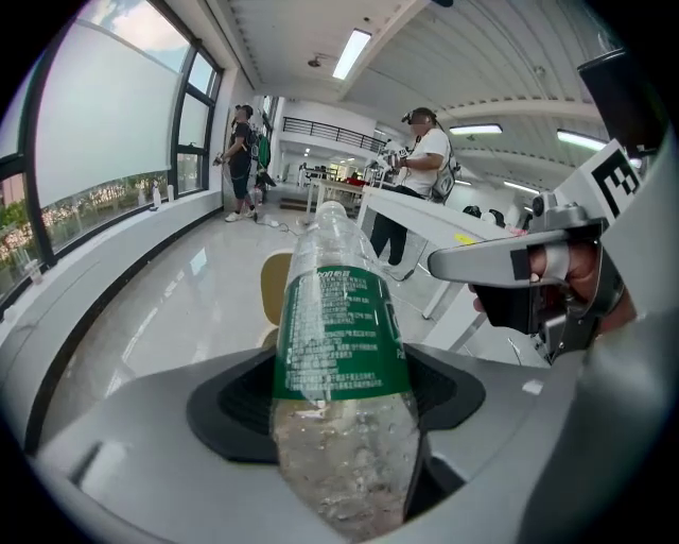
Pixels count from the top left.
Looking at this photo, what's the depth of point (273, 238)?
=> 5.8 feet.
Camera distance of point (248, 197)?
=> 7.1 feet.
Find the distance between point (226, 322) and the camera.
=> 2.5 feet.
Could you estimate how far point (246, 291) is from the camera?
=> 3.3 feet.
